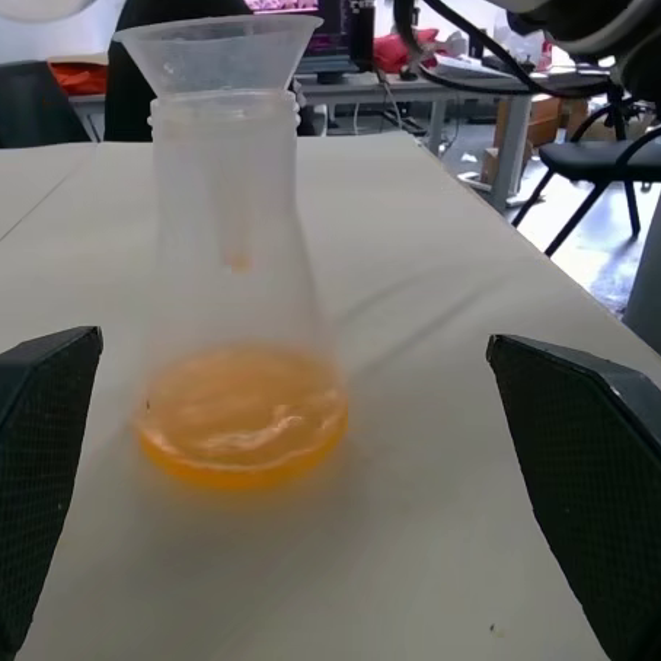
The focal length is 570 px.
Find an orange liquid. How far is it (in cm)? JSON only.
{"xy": [230, 431], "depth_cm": 22.6}
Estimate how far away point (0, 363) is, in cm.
7.6
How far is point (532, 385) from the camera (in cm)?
8.7
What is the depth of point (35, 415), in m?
0.07
